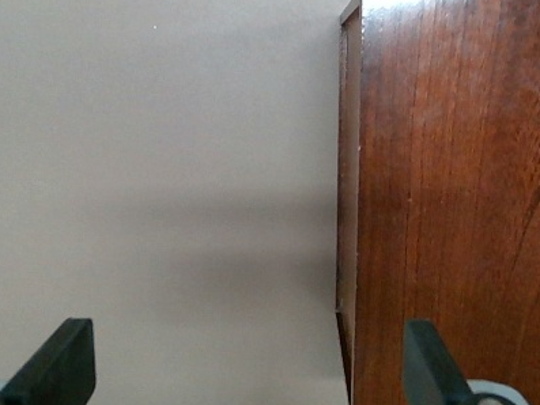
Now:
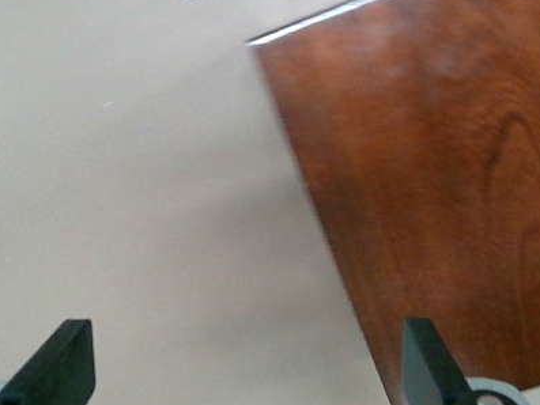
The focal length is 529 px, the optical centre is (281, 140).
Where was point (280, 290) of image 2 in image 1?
[248, 278]
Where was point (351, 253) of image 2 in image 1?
[376, 235]
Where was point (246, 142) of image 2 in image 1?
[274, 116]
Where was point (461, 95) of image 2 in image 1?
[539, 115]
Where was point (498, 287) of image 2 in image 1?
[504, 320]
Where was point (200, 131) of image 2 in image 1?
[233, 88]
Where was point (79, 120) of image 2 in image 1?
[118, 33]
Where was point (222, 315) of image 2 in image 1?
[178, 284]
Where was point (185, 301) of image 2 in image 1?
[147, 255]
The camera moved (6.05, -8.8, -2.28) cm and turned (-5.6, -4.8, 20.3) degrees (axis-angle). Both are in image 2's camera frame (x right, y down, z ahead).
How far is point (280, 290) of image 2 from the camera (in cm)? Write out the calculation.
Match in image 1: (248, 278)
Lens distortion: small
Corrected for the turn = (248, 278) rotated by (5.6, 4.8, -20.3) degrees = (332, 220)
Disparity in y = 220 - 290 = -70 px
Pixels from centre = 220 - 140 = 80 px
Depth = (focal length * move down - pixels from centre * move ahead) / disparity = (529 * (-8.8) - 80 * (-2.28)) / (-70) = (-4655.2 - (-182.4)) / (-70) = -4472.8 / (-70) = 63.9 cm
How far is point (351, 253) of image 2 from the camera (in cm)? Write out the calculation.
Match in image 1: (376, 235)
Lens distortion: small
Corrected for the turn = (376, 235) rotated by (5.6, 4.8, -20.3) degrees = (439, 138)
Disparity in y = 138 - 253 = -115 px
Pixels from centre = 138 - 140 = -2 px
Depth = (focal length * move down - pixels from centre * move ahead) / disparity = (529 * (-8.8) - (-2) * (-2.28)) / (-115) = (-4655.2 - 4.56) / (-115) = -4659.76 / (-115) = 40.5 cm
